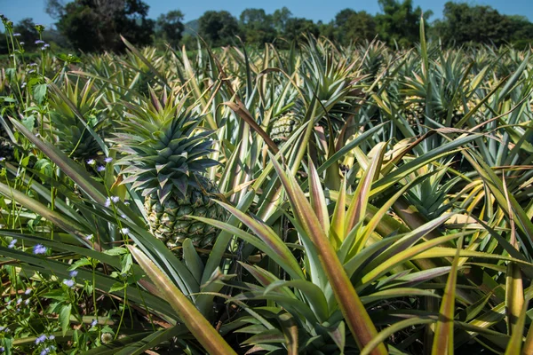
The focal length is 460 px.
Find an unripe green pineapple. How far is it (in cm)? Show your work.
Pixel: (170, 170)
Endpoints: (150, 89), (196, 245)
Size in pixels = √((196 - 150)² + (245 - 89)²) = 163 px
Physical size ≈ 30.0 cm
Distance from the camera = focal length × physical size / size in pixels = 460 × 30.0 / 163 = 84.7 cm
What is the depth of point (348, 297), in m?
0.80
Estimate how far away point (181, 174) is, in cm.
84.0
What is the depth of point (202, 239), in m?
0.85
